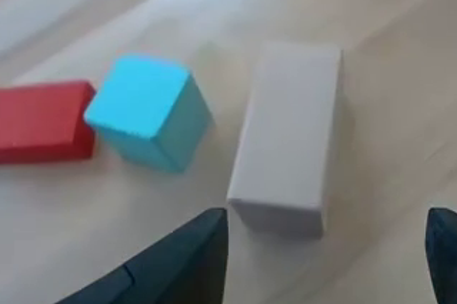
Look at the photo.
[request] Do you think the teal cube seen at (149, 116) is narrow enough for the gripper fingers if they open to 3 cm?
1) No
2) Yes
[reply] 1
[request] Keeping the sharp tan block seen at (279, 181) where it is, which way must the teal cube seen at (149, 116) be moved to reach it, right or left?
1) left
2) right
[reply] 2
[request] From the camera's view, compared with the red block seen at (16, 124), is the teal cube seen at (149, 116) right or left?
1) right
2) left
[reply] 1
[request] For moving the teal cube seen at (149, 116) to the sharp tan block seen at (279, 181), state the direction in the image: up or down.
1) up
2) down
[reply] 2
[request] Relative to the photo, should the sharp tan block seen at (279, 181) be pushed down or up so it arrives at the red block seen at (16, 124)?
1) down
2) up
[reply] 2
